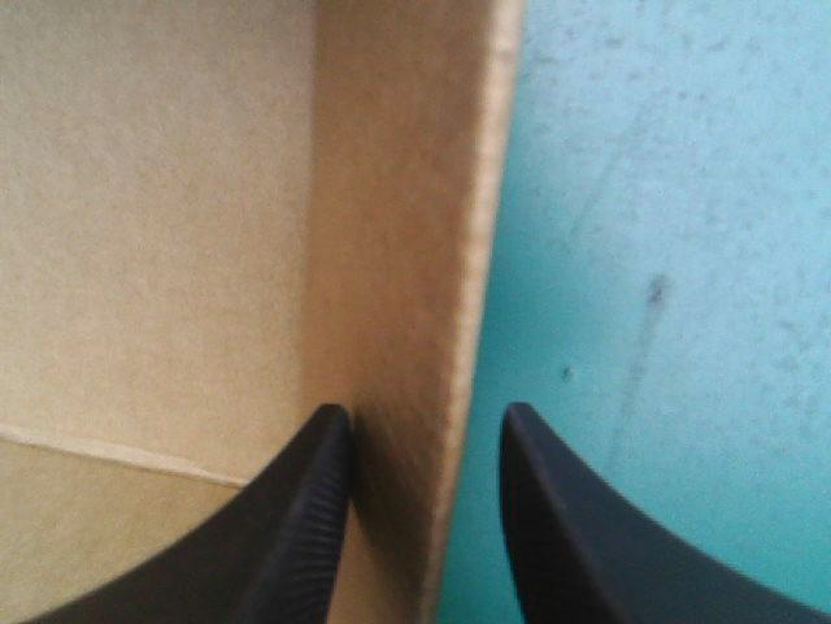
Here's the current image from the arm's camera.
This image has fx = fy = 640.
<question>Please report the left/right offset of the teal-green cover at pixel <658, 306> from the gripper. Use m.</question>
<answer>0.076 m right.</answer>
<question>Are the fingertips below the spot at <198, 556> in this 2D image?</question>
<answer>No.</answer>
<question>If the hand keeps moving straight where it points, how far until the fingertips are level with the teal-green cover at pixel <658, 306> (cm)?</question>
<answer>Approximately 8.6 cm.</answer>
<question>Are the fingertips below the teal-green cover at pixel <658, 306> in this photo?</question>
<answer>Yes.</answer>
